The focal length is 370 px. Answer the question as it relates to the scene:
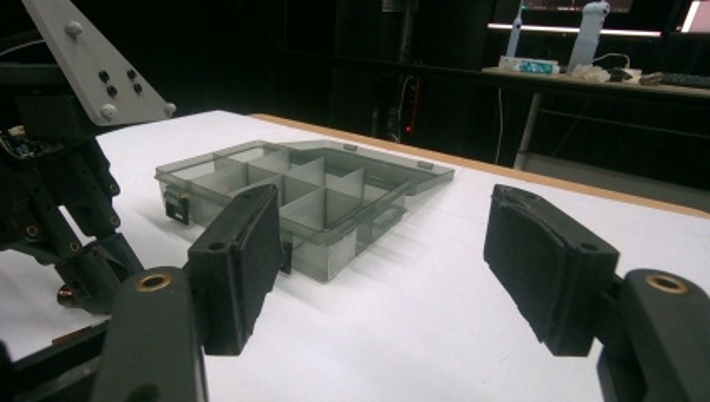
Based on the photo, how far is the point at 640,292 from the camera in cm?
6.2

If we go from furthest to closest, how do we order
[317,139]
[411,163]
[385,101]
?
[385,101]
[317,139]
[411,163]

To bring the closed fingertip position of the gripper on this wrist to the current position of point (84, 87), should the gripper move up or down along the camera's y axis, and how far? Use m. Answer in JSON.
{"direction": "up", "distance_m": 0.055}

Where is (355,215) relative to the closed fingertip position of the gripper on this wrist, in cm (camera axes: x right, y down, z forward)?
(-0.8, 0.4, 14.6)

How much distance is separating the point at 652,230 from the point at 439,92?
141.3 centimetres

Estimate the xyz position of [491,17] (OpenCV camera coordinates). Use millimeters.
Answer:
(588, -787, 1553)

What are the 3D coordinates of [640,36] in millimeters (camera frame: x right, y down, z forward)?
(1174, -677, 1482)

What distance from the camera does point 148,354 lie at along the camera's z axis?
5.1 centimetres

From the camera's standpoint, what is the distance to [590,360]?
203 mm

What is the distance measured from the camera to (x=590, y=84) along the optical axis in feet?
3.26

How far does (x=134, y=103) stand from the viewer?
0.595ft

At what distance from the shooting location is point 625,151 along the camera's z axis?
1529 mm

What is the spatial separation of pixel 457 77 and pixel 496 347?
3.534 feet

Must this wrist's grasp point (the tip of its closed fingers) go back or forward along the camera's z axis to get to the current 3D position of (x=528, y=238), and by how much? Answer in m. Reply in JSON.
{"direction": "back", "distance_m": 0.027}

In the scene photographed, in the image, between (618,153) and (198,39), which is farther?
(618,153)

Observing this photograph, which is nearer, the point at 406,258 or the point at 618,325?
the point at 618,325

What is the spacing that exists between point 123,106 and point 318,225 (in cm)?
17.4

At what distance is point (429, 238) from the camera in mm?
319

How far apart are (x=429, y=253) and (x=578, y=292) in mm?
227

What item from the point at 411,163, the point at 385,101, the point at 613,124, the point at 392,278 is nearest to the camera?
the point at 392,278

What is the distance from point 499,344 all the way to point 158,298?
7.96 inches

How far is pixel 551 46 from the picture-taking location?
160.7cm

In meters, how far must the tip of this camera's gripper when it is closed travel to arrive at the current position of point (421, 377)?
0.12

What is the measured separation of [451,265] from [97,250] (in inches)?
9.24

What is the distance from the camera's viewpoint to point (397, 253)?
0.29m

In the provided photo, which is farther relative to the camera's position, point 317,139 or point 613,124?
point 613,124

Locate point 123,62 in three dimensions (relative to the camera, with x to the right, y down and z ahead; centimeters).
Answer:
(-11.6, -6.9, 18.2)
